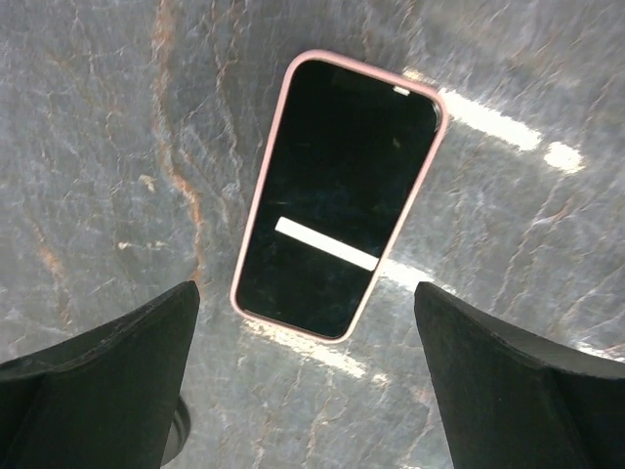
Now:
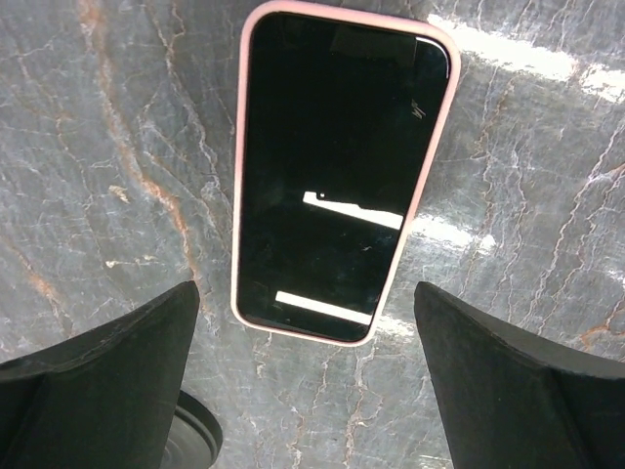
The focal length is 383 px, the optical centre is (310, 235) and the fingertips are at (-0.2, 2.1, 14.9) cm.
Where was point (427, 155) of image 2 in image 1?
[414, 186]
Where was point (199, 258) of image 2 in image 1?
[207, 249]
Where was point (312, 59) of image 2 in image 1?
[338, 98]
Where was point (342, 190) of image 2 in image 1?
[344, 203]
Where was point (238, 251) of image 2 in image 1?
[247, 245]
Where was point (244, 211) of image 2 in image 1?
[259, 211]
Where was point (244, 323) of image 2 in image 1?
[238, 313]
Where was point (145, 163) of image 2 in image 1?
[178, 160]
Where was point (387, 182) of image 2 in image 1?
[380, 202]
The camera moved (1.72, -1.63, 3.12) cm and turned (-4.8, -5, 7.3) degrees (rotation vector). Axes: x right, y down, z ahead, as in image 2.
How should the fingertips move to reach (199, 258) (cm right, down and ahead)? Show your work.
In image 1: (207, 249)
Lens distortion: small
Without the rotation = (207, 249) rotated by (4.8, 5, -7.3) degrees = (243, 228)
Disparity in x = 243 - 199 = 44 px
Pixels from centre = 243 - 310 = -67 px
Depth = (focal length * move right - pixels from centre * move ahead) / disparity = (383 * 1.72 - (-67) * 3.12) / 44 = (658.76 - (-209.04)) / 44 = 867.8 / 44 = 19.7 cm
Right of the camera = (x - centre x) * depth / focal length = (199 - 310) * 19.7 / 383 = -5.7 cm
Down from the camera = (y - centre y) * depth / focal length = (258 - 235) * 19.7 / 383 = 1.2 cm
Offset = (right, down, depth) - fingertips = (-5.7, 1.2, 19.7) - (-0.2, 2.1, 14.9) = (-5.5, -0.9, 4.8) cm
If I closed now, would that point be between the fingertips? no
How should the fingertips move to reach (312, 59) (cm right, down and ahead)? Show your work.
In image 1: (338, 98)
Lens distortion: small
Without the rotation = (338, 98) rotated by (4.8, 5, -7.3) degrees = (353, 55)
Disparity in x = 353 - 312 = 41 px
Pixels from centre = 353 - 310 = 43 px
Depth = (focal length * move right - pixels from centre * move ahead) / disparity = (383 * 1.72 - 43 * 3.12) / 41 = (658.76 - 134.16) / 41 = 524.6 / 41 = 12.8 cm
Right of the camera = (x - centre x) * depth / focal length = (312 - 310) * 12.8 / 383 = 0.1 cm
Down from the camera = (y - centre y) * depth / focal length = (59 - 235) * 12.8 / 383 = -5.9 cm
Offset = (right, down, depth) - fingertips = (0.1, -5.9, 12.8) - (-0.2, 2.1, 14.9) = (0.3, -8.0, -2.1) cm
If I closed now, would that point be between the fingertips? no
